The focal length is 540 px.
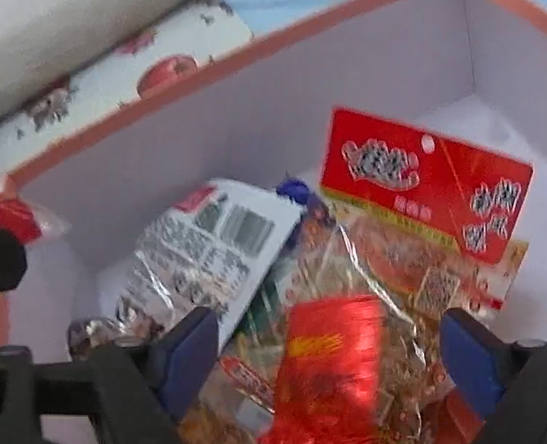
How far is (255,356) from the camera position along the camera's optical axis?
25.7cm

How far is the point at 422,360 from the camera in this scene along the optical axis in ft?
0.731

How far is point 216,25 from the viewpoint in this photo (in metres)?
0.563

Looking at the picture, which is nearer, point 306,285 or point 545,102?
point 306,285

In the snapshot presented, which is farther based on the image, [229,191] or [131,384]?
[229,191]

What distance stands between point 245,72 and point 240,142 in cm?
5.2

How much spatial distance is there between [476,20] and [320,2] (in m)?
0.240

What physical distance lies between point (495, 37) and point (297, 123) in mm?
145

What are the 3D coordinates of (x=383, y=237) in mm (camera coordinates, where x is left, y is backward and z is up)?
(-51, -248, -8)

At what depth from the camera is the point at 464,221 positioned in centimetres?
22.3

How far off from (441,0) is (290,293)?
0.709 feet

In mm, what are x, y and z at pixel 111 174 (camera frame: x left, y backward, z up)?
(108, -348, 31)

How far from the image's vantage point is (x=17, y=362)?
82 millimetres

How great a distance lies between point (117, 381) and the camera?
8.3cm

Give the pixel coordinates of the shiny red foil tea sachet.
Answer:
(327, 364)

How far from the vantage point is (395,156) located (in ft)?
0.792

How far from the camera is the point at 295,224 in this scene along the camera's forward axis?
28.7cm

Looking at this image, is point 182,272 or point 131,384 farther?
point 182,272
